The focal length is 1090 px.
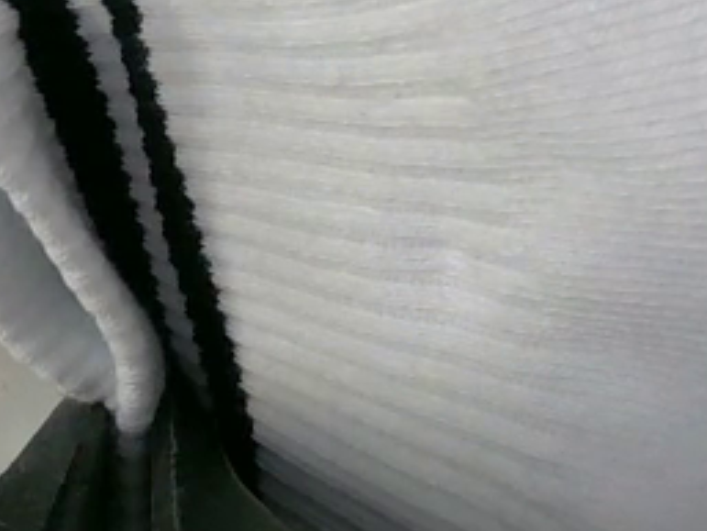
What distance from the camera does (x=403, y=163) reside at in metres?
0.091

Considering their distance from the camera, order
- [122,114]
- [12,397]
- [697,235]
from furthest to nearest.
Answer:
[12,397] → [122,114] → [697,235]

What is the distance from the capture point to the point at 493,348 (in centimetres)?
9.1

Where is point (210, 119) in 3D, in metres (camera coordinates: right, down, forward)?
(-0.015, -0.015, 0.108)

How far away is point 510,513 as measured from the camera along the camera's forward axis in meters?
0.098

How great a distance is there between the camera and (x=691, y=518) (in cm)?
8.4

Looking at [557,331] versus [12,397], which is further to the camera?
[12,397]

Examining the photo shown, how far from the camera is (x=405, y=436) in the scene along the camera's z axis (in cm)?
10.5

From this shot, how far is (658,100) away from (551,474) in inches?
1.33

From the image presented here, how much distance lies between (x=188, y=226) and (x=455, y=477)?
3.9cm

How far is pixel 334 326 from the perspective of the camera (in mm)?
106

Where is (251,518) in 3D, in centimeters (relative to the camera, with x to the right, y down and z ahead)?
(-0.9, 2.2, 9.3)

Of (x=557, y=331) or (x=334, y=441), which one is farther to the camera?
(x=334, y=441)

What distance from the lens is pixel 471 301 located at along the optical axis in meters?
0.091

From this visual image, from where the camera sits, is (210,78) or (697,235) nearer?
(697,235)

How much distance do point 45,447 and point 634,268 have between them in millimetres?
62

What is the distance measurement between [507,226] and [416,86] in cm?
1.3

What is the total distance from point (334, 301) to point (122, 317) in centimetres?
3.0

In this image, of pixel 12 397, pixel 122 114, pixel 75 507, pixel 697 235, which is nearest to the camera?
pixel 697 235

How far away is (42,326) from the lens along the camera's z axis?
4.99 inches

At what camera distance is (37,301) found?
0.414 ft

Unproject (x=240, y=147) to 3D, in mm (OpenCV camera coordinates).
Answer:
(-11, -12, 107)
